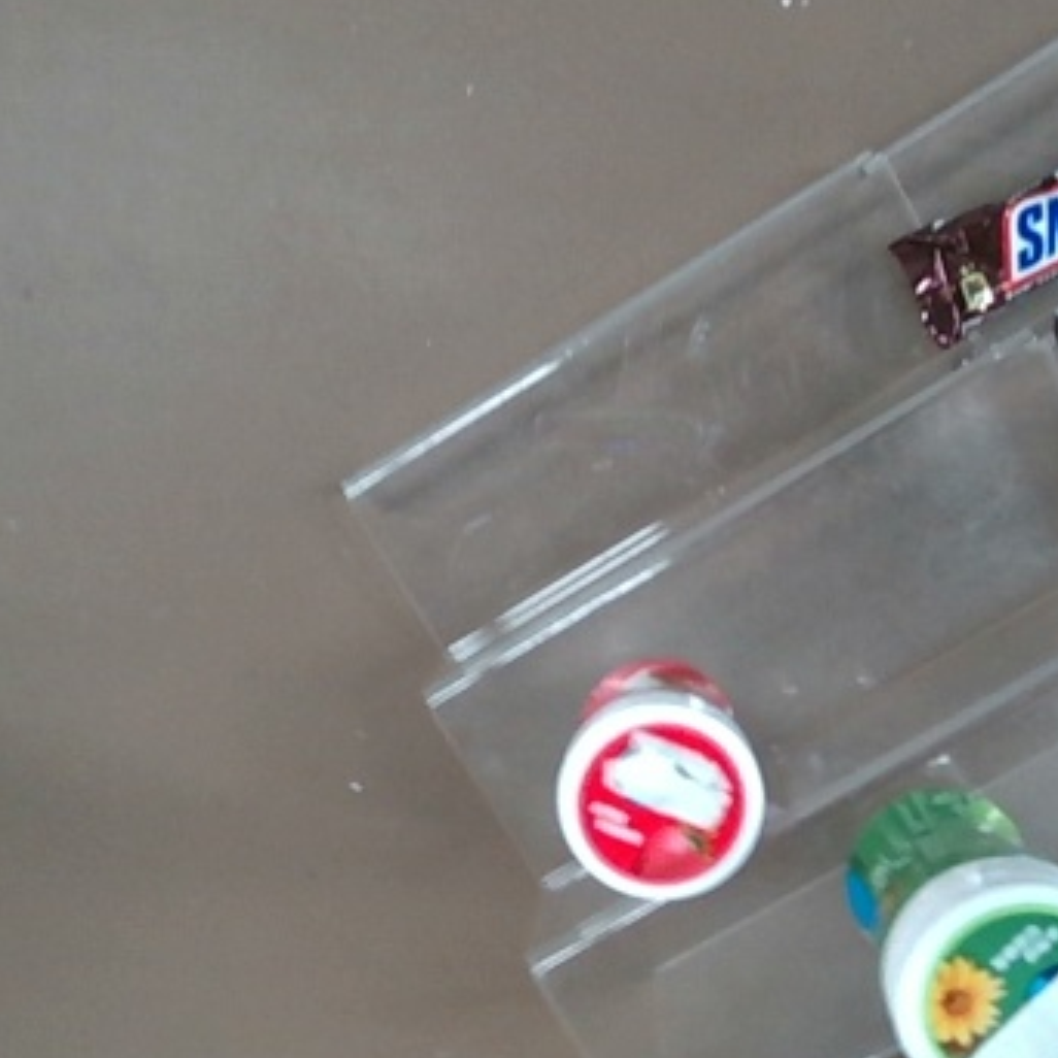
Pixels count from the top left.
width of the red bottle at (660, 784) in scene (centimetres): 5.7
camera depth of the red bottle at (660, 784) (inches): 12.4
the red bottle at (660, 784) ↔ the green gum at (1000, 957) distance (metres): 0.097
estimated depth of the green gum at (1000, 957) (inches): 10.1
